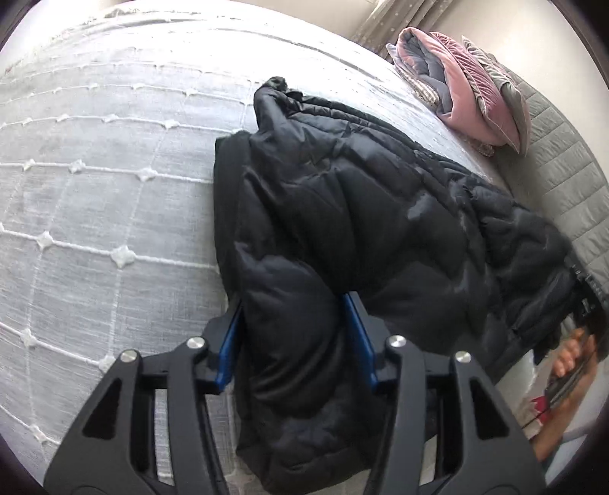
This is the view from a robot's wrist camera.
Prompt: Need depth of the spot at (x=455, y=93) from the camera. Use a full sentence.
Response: The spot at (x=455, y=93) lies at roughly 70.8 centimeters from the camera.

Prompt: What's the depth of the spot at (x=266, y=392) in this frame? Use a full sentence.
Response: The spot at (x=266, y=392) sits 8.9 centimeters from the camera.

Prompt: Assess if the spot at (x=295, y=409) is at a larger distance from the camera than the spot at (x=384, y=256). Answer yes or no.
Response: No

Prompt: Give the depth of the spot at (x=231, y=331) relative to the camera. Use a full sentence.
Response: The spot at (x=231, y=331) has a depth from the camera of 8.1 centimeters.

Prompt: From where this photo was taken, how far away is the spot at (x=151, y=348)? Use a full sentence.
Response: The spot at (x=151, y=348) is at a depth of 9.8 centimeters.

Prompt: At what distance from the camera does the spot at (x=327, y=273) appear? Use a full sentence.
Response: The estimated depth of the spot at (x=327, y=273) from the camera is 12.1 centimeters.

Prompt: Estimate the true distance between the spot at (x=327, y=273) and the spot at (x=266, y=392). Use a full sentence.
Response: distance from the spot at (x=327, y=273) to the spot at (x=266, y=392) is roughly 6.7 centimeters

